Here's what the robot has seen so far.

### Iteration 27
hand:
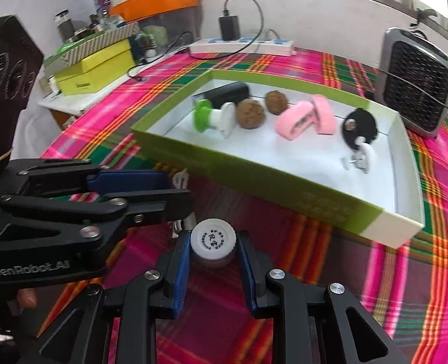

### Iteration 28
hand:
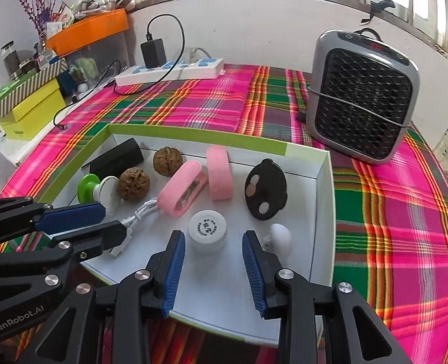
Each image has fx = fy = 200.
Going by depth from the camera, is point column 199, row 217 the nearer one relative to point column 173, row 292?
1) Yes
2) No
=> 2
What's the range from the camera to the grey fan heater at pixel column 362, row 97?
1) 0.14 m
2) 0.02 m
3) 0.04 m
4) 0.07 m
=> 1
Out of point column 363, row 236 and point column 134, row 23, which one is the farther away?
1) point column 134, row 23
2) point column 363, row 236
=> 1
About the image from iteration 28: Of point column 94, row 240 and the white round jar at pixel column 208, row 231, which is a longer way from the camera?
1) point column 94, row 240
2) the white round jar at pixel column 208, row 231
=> 2
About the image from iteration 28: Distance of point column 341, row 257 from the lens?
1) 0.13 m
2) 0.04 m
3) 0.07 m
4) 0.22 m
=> 1
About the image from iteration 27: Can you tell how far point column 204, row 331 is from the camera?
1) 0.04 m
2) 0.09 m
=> 2
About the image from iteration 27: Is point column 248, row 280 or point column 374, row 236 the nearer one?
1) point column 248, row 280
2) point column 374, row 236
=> 1
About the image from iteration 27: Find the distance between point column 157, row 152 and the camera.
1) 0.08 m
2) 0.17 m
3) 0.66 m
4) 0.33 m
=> 2
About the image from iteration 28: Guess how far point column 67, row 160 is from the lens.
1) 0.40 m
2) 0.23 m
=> 2
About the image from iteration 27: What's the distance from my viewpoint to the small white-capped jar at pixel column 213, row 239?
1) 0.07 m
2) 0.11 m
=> 2
